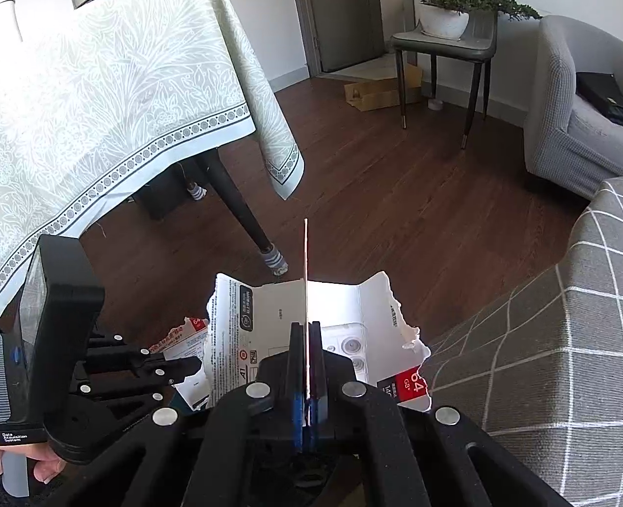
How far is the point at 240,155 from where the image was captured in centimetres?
128.6

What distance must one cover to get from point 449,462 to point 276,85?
215.3cm

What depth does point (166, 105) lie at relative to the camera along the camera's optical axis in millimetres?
343

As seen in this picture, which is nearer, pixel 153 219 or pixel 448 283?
pixel 448 283

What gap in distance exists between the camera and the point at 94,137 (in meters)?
0.291

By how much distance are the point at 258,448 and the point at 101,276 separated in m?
1.132

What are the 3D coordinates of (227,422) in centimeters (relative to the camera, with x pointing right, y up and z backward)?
(-2.1, -4.2, -6.5)

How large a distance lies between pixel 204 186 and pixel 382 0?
229.9cm

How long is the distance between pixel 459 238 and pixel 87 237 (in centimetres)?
147.6

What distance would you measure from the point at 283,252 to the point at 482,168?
2.674 feet

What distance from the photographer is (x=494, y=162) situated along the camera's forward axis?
3.293ft

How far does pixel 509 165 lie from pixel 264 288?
4.003 ft

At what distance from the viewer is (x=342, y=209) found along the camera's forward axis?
0.940 metres

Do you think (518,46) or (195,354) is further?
(518,46)

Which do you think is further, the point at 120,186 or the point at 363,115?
the point at 363,115

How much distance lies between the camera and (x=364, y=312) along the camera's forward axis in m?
0.144

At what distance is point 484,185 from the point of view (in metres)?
0.921

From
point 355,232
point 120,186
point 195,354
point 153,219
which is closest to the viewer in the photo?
point 195,354

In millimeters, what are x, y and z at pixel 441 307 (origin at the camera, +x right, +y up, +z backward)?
(310, -127, -664)

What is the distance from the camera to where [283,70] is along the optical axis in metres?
1.806

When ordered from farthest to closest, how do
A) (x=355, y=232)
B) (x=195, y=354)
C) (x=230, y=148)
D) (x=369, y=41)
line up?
(x=369, y=41), (x=230, y=148), (x=355, y=232), (x=195, y=354)

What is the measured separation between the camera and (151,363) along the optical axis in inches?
7.59

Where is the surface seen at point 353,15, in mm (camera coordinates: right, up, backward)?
(344, 1878, -1830)
